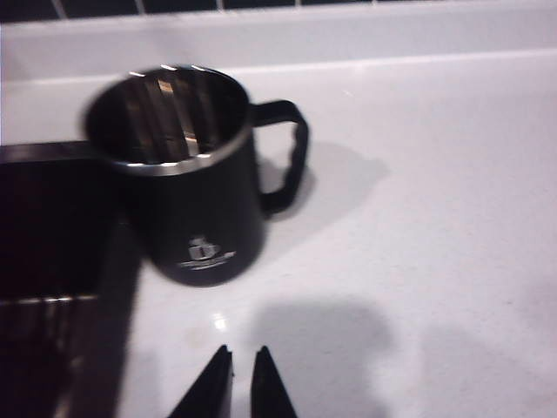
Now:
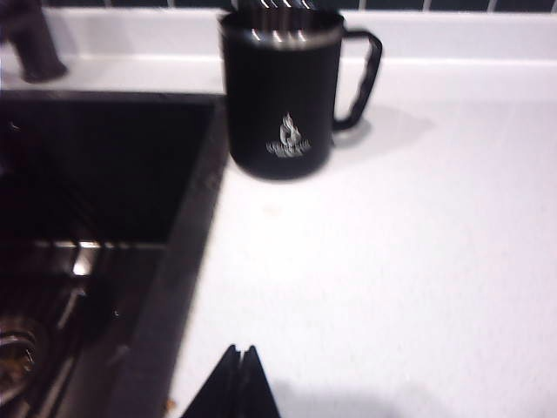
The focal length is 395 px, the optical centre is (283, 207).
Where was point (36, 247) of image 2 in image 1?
out of view
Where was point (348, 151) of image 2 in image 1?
[291, 222]
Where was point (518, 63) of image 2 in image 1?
[484, 53]
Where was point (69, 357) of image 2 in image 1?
out of view
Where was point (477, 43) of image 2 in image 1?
[437, 35]
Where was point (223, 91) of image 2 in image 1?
hidden
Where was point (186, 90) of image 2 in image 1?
hidden
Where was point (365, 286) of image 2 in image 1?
out of view
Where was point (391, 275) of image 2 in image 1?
out of view
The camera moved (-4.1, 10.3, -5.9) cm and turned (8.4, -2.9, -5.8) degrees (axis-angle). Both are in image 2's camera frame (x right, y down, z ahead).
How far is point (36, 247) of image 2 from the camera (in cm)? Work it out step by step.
Same point in image 1: out of view, so can't triangulate
Depth: about 52.1 cm
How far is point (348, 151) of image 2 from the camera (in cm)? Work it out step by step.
Same point in image 1: (291, 222)
Lens distortion: small
With the camera's turn undone = (291, 222) rotated by (-8.4, 2.9, 5.8) degrees = (307, 283)
Shift in y = 283 - 151 = 132 px
Pixels from centre = 283 - 207 = 76 px
Depth = (focal length * move down - pixels from centre * move ahead) / shift = (395 * 10.3 - 76 * (-5.9)) / 132 = (4068.5 - (-448.4)) / 132 = 4516.9 / 132 = 34.2 cm
